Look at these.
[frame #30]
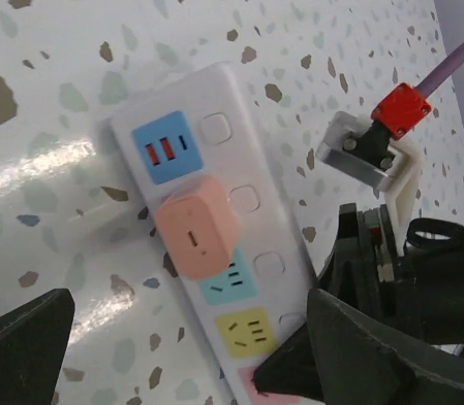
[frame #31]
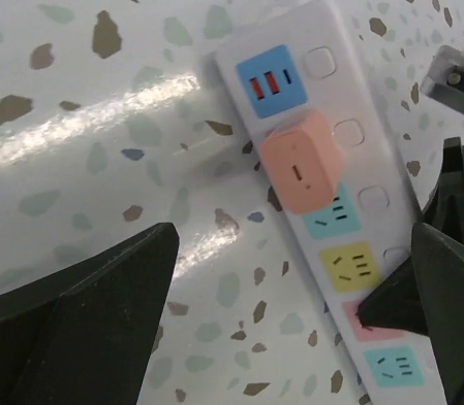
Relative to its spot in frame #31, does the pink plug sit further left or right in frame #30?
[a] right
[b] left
[b]

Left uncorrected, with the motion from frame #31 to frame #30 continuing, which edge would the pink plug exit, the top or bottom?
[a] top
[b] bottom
[b]

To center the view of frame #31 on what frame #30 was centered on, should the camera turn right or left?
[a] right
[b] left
[a]

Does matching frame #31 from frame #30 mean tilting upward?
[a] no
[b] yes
[a]

